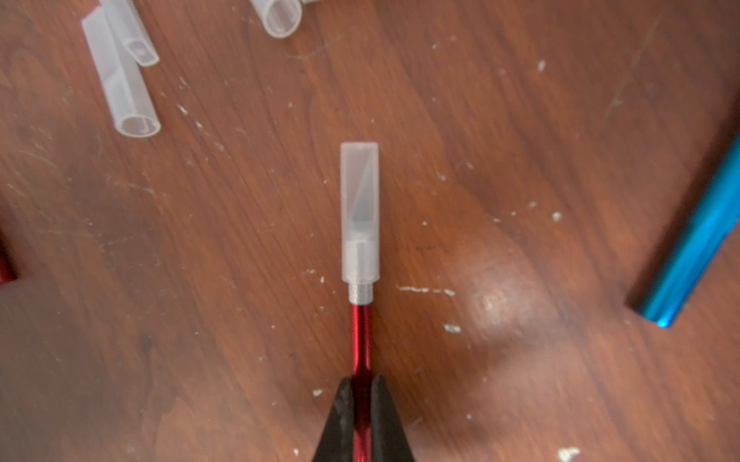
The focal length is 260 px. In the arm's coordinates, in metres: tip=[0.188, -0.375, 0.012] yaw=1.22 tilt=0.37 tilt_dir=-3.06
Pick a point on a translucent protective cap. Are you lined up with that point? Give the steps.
Translucent protective cap: pixel (355, 275)
Going straight down, the gripper lands at: (365, 381)
Error right in the picture ≈ -0.002 m
Error up in the picture ≈ 0.040 m
Picture right, in the arm's axes = (cos(yaw), sin(yaw)) = (cos(1.22), sin(1.22)) = (0.344, 0.939)
Picture up, in the arm's axes = (-sin(yaw), cos(yaw)) = (-0.939, 0.344)
Move = error right * picture right + error up * picture up = -0.002 * (0.344, 0.939) + 0.040 * (-0.939, 0.344) = (-0.038, 0.012) m
Goal = tip + move = (0.188, -0.375) + (-0.038, 0.012) = (0.150, -0.363) m
Distance to move = sqrt((-0.038)^2 + 0.012^2) = 0.040 m
Lined up (within 0.02 m)? 0.040 >= 0.02, so no
